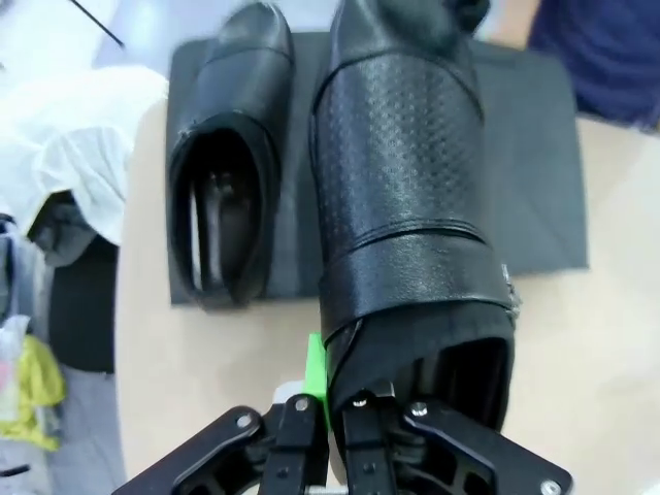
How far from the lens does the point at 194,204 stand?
0.284m

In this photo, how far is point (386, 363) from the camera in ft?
0.326

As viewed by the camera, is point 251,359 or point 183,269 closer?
point 183,269

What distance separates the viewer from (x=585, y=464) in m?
0.352

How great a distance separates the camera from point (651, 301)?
1.361ft

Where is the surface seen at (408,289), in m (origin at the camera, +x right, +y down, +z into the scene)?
(0.021, 0.009, 0.104)

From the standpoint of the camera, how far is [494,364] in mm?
114

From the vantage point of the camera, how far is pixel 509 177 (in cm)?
33.8

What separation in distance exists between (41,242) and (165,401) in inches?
30.22

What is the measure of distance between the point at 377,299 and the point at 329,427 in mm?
41

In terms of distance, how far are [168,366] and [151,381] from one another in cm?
2.6

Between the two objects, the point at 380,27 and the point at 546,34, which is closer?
the point at 380,27

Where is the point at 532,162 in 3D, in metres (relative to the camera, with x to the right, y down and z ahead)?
(0.203, -0.096, 0.341)

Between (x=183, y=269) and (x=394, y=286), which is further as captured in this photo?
(x=183, y=269)

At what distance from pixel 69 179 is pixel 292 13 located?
139.2 centimetres

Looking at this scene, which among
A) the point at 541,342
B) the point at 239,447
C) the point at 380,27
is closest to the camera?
the point at 239,447

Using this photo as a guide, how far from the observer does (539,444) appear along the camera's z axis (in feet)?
1.170

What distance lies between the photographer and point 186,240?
25.8 centimetres

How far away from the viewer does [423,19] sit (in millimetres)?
134

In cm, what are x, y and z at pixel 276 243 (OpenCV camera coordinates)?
(-4.9, -1.0, 31.6)

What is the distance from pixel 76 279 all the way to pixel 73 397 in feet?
2.074

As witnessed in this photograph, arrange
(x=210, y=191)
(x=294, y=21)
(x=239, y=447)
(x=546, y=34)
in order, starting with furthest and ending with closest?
(x=294, y=21), (x=546, y=34), (x=210, y=191), (x=239, y=447)

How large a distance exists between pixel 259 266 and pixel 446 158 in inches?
6.68
